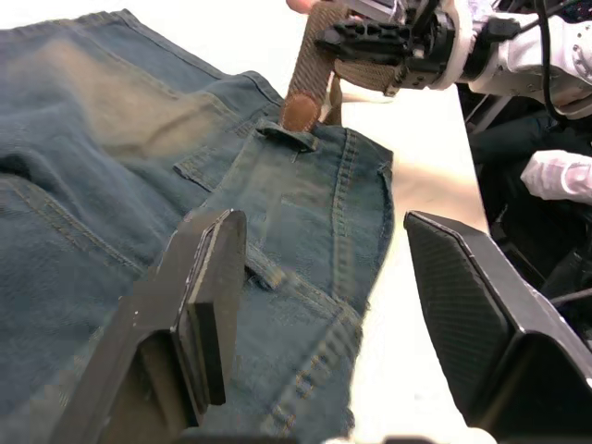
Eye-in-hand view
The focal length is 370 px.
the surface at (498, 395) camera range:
6.2 cm
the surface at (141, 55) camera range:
35.4 cm
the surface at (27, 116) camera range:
23.3 cm
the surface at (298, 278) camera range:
21.4 cm
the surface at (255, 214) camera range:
24.3 cm
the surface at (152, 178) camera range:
23.7 cm
